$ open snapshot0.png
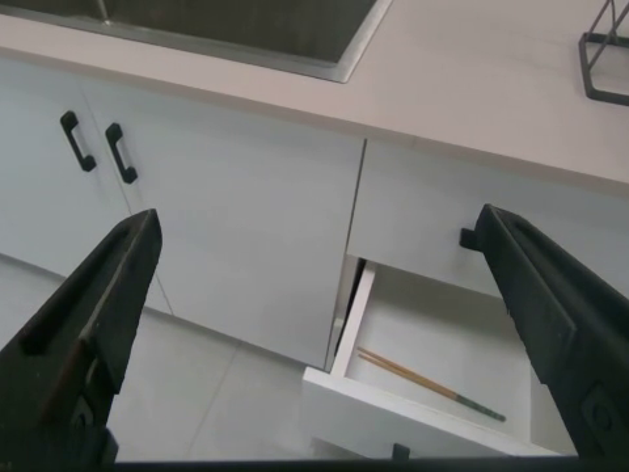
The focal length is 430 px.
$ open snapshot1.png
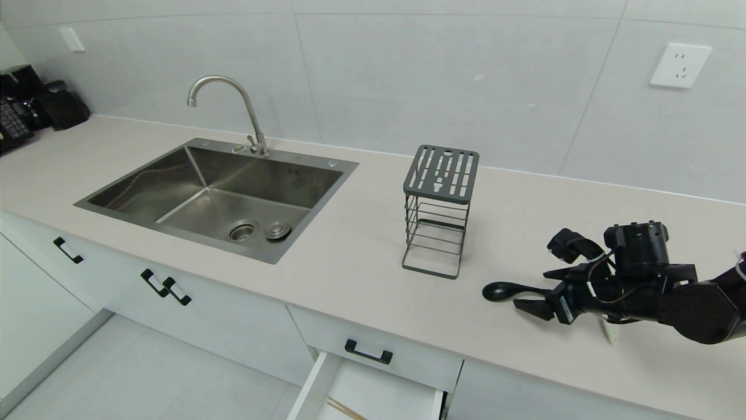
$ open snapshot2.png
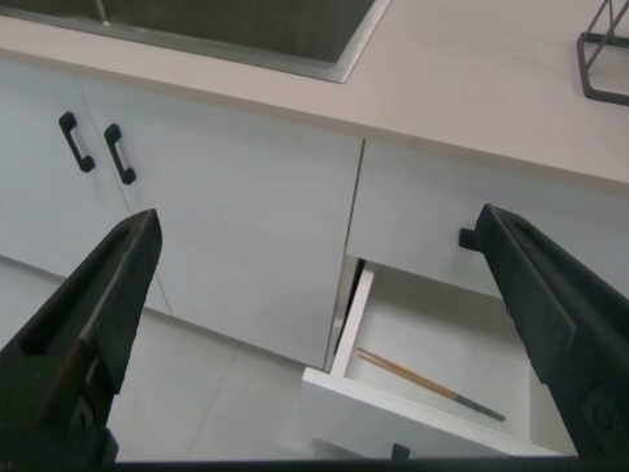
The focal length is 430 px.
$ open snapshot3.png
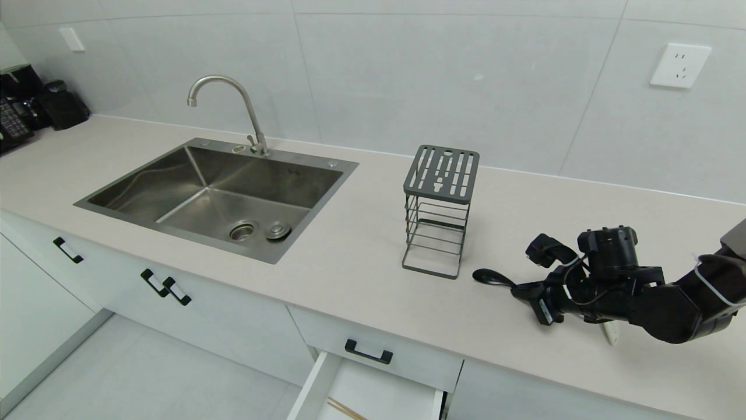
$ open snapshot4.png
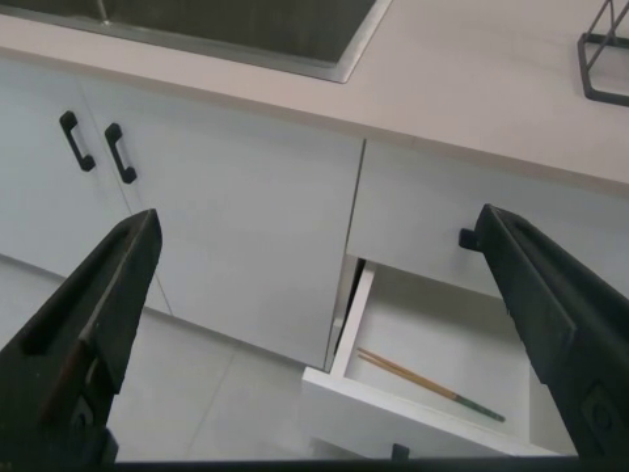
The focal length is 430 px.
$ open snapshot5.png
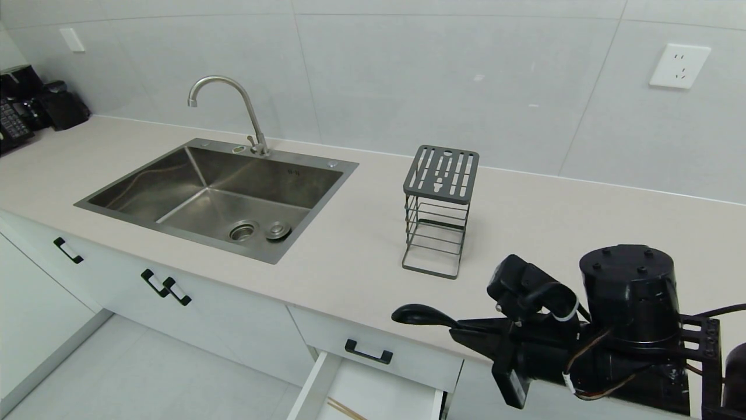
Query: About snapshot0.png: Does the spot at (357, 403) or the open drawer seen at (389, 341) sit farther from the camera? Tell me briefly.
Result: Looks like the open drawer seen at (389, 341).
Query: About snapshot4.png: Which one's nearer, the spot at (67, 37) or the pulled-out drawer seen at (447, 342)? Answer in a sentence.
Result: That's the spot at (67, 37).
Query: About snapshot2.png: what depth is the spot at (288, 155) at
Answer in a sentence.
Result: The depth is 0.444 meters.
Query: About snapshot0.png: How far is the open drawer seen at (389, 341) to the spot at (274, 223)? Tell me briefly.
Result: Straight line: 0.270 meters.
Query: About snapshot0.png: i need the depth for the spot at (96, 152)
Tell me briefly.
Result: Approximately 0.540 meters.
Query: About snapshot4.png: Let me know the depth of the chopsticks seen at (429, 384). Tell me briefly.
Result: Somewhere near 0.617 meters.
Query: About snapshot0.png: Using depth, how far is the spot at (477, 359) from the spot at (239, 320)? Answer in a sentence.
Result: It's about 0.412 meters.
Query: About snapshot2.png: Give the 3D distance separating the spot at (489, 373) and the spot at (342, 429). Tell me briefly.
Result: ~0.263 meters
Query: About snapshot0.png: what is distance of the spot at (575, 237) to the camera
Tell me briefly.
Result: 0.428 meters from the camera.
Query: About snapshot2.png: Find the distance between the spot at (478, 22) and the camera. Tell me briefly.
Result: Approximately 0.579 meters.
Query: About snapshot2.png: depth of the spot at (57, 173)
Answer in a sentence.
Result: The depth is 0.603 meters.
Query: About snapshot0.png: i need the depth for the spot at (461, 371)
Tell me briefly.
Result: Roughly 0.639 meters.
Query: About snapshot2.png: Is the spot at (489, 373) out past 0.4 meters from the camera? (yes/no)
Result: yes
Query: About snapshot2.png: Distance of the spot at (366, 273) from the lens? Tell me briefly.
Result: Somewhere near 0.560 meters.
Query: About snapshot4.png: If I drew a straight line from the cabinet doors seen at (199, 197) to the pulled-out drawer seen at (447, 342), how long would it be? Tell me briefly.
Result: 0.433 meters or so.
